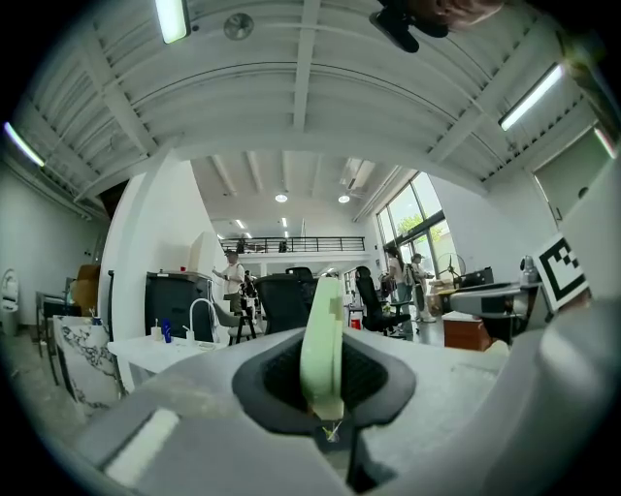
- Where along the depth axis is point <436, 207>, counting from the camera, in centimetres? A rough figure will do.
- 341 cm from the camera.
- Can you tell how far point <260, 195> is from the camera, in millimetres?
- Close to 6571 mm.
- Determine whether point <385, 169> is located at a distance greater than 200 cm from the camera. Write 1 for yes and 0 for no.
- 1
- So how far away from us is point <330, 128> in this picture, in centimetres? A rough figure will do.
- About 128 cm.
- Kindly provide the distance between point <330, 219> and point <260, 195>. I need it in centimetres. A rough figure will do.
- The distance is about 364 cm.
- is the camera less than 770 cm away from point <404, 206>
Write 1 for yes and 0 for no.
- 1
